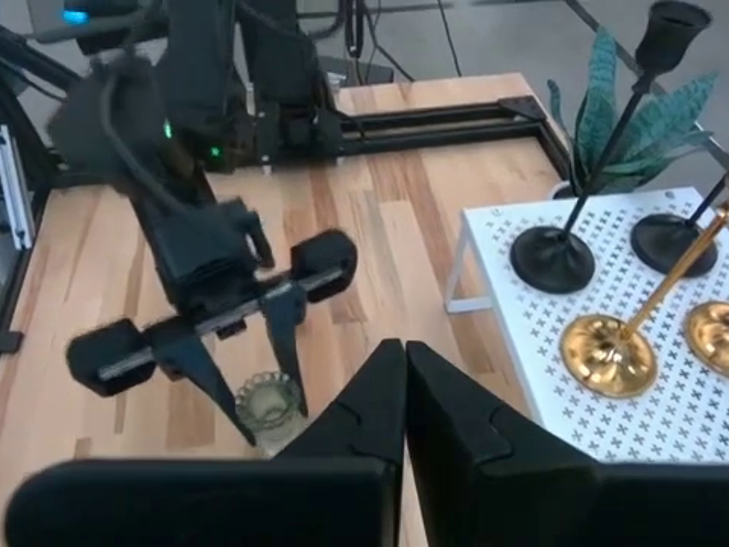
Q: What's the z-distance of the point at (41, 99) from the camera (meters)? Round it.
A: 0.60 meters
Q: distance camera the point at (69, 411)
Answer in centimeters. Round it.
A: 49 centimeters
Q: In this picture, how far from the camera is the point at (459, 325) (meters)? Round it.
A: 0.56 meters
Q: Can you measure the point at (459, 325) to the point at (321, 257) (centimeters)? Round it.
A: 28 centimeters
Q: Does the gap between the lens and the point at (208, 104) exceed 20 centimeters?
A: yes
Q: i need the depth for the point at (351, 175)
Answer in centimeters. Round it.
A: 71 centimeters
